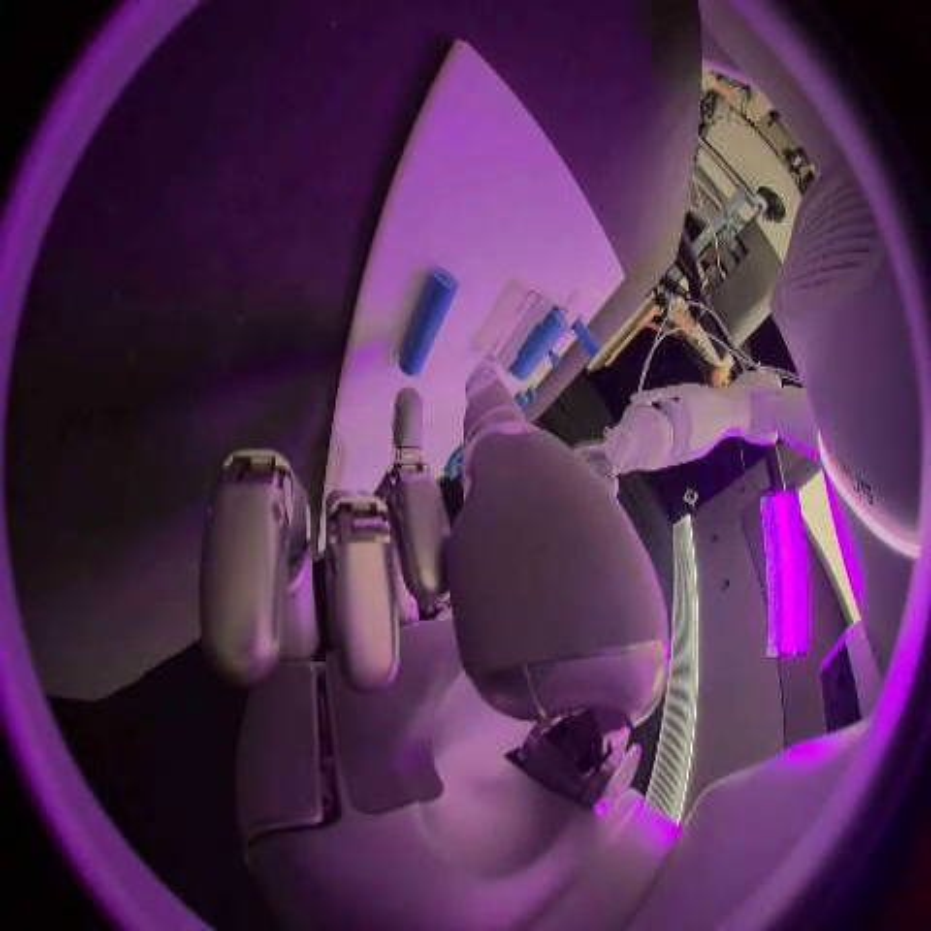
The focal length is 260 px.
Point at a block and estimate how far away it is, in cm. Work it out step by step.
Pixel: (427, 321)
Edges: (405, 369), (446, 274)
Span in the image = √((446 - 405)² + (369 - 274)²) = 103 px
Real span ≈ 4.5 cm
Depth = focal length · real span / span in the image = 260 · 4.5 / 103 = 11.4 cm
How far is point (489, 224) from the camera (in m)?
0.11
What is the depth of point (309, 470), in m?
0.17
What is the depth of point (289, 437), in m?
0.13
